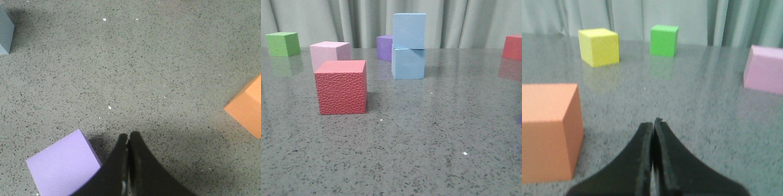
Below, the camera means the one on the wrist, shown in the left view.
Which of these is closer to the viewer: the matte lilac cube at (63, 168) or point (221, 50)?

matte lilac cube at (63, 168)

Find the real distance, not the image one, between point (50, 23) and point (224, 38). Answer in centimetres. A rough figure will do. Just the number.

30

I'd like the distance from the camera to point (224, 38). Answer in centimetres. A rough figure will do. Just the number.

35

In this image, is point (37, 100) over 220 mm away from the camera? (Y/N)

Y

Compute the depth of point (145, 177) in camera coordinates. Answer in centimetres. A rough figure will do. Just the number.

7

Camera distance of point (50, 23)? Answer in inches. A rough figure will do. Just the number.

14

